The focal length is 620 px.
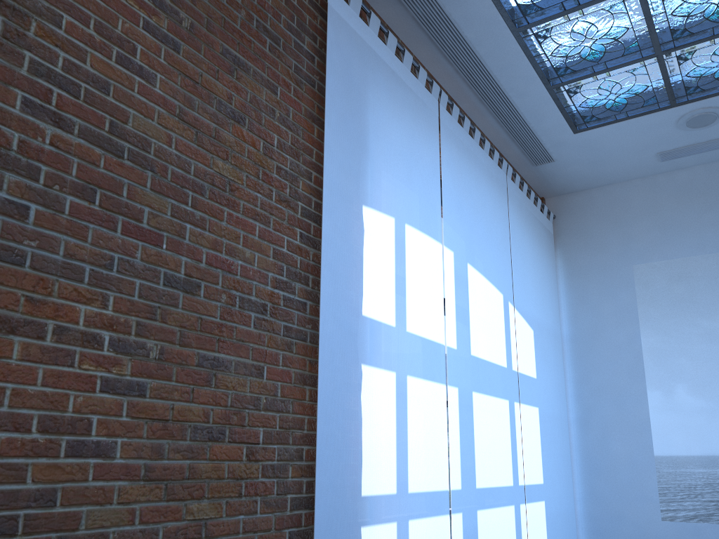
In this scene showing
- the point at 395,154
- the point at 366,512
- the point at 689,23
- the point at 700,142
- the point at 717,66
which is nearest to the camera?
the point at 366,512

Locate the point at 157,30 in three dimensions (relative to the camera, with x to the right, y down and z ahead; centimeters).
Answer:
(-76, -99, 233)

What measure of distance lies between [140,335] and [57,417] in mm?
385

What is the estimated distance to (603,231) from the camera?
6314mm

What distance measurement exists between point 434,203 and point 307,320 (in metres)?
1.57

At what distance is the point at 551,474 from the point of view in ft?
17.6

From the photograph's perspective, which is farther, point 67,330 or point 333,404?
point 333,404

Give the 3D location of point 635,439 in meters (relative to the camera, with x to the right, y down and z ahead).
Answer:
(2.54, 1.34, 5.72)

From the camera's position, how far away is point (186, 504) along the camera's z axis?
7.03 feet

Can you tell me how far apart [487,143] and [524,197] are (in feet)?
3.05

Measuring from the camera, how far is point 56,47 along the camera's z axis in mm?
1963

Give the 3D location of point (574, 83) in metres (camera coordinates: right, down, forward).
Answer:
(1.64, -1.60, 4.73)

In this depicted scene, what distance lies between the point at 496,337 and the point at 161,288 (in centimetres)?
307

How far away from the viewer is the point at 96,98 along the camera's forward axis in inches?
81.2

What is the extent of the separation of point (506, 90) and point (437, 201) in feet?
4.35

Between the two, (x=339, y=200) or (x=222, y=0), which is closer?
(x=222, y=0)

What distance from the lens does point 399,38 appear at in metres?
4.21

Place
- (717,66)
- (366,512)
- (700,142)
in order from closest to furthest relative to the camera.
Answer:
1. (366,512)
2. (717,66)
3. (700,142)

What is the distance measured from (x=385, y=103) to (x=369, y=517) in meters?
2.30

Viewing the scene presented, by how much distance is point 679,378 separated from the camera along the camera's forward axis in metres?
5.64

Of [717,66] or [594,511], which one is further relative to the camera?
[594,511]

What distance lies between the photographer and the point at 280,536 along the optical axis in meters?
2.52

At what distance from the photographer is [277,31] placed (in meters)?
2.98
